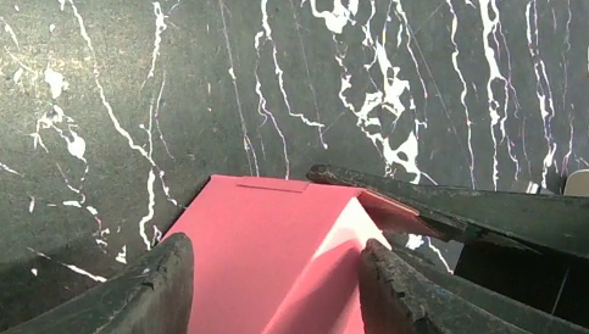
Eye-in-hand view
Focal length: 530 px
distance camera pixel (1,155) 16.1 cm
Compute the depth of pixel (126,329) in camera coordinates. 8.4 cm
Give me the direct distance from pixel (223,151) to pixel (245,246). 6.9 cm
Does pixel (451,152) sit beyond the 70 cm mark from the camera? no
